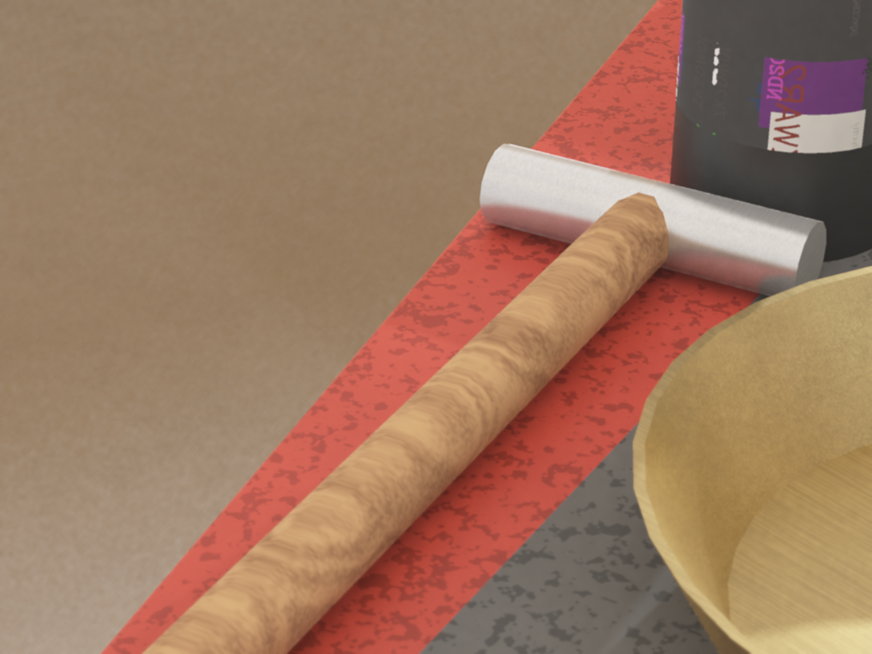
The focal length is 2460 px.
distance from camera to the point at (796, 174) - 781 mm.
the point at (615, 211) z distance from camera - 774 mm.
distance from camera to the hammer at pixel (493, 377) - 689 mm.
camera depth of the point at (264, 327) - 2632 mm.
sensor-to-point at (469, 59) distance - 3243 mm.
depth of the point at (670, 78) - 923 mm.
